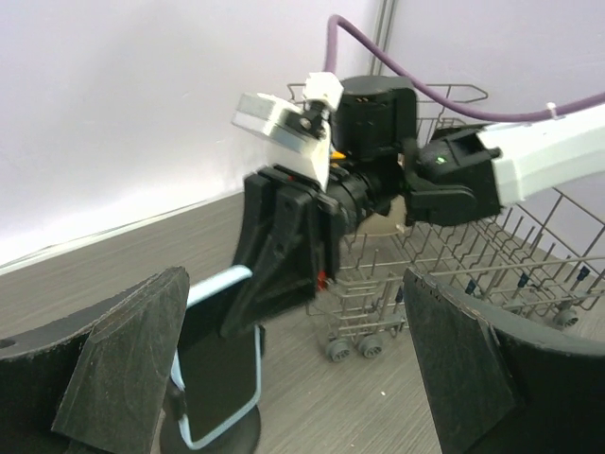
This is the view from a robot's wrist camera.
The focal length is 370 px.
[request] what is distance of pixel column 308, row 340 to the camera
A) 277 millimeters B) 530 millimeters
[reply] B)
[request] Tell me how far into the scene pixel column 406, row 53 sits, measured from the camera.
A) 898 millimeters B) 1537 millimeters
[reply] A)
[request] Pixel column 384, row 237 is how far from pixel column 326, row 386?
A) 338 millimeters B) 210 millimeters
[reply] A)
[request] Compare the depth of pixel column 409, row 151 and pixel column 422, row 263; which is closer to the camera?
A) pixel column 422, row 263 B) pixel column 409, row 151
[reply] B)
